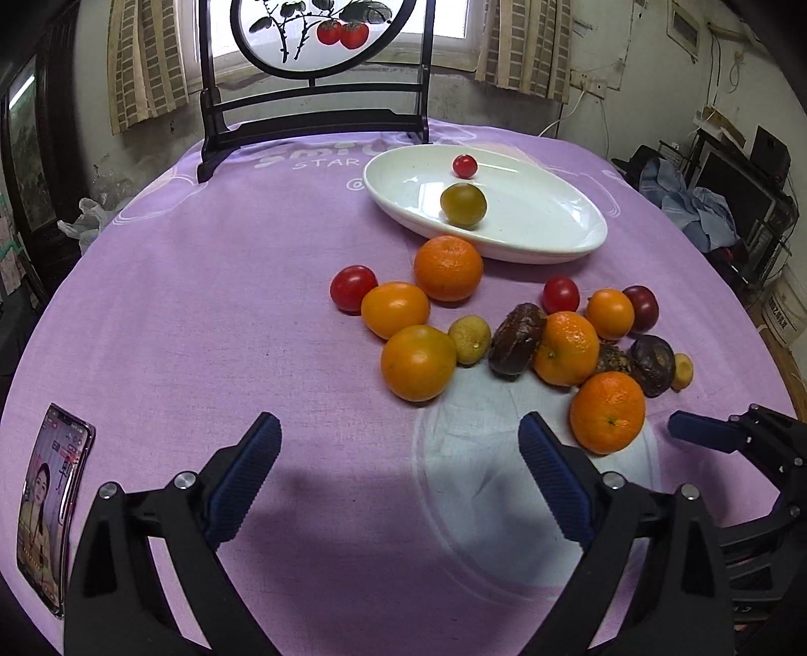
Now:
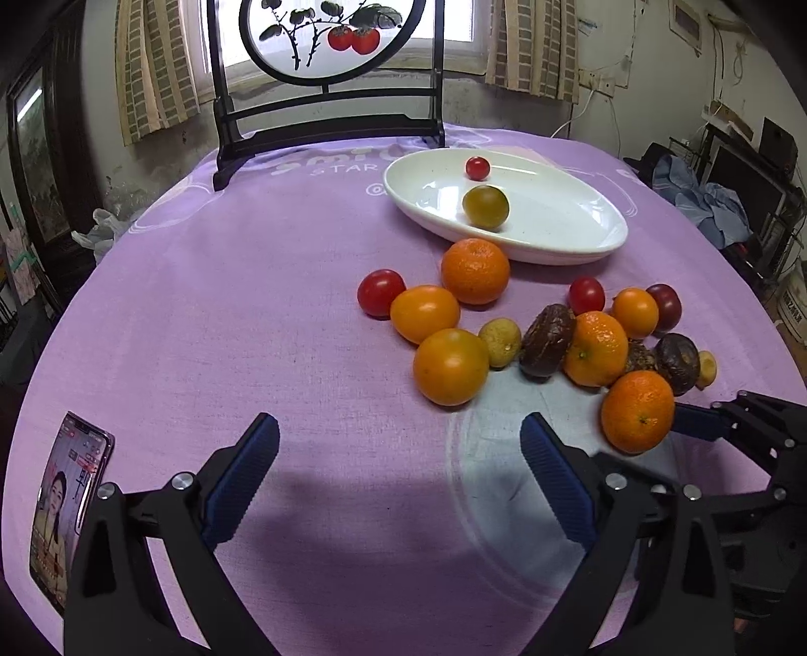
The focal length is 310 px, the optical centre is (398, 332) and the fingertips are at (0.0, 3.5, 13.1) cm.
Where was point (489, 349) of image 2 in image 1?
[457, 346]
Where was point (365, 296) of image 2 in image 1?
[338, 292]
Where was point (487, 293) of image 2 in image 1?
[458, 291]
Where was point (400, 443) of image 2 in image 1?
[366, 436]
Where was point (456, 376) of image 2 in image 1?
[422, 372]
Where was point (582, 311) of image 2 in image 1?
[554, 310]
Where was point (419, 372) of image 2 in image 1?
[385, 367]
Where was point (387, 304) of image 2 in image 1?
[358, 300]
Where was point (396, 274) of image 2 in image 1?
[369, 270]
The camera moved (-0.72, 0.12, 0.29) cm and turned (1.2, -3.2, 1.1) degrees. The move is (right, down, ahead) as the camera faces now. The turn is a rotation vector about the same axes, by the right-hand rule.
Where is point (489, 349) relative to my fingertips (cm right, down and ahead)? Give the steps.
In image 1: (457, 346)
Lens distortion: too large to triangulate
Depth by eye ~ 16.2 cm
Right of the camera = (x - centre x) * depth / focal length = (489 - 398) * 16.2 / 310 = 4.8 cm
Down from the camera = (y - centre y) * depth / focal length = (349 - 332) * 16.2 / 310 = 0.9 cm
From the fingertips = (right, down, depth) - fingertips = (4.8, 0.9, 16.2) - (0.0, 3.5, 13.1) = (4.8, -2.6, 3.1) cm
If I closed now, would that point be between the fingertips? no
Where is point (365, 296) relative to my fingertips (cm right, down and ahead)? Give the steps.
In image 1: (338, 292)
Lens distortion: too large to triangulate
Depth by eye ~ 18.6 cm
Right of the camera = (x - centre x) * depth / focal length = (365 - 398) * 18.6 / 310 = -2.0 cm
Down from the camera = (y - centre y) * depth / focal length = (296 - 332) * 18.6 / 310 = -2.2 cm
From the fingertips = (right, down, depth) - fingertips = (-2.0, -2.2, 18.6) - (0.0, 3.5, 13.1) = (-2.0, -5.7, 5.5) cm
If I closed now, would that point be between the fingertips? no
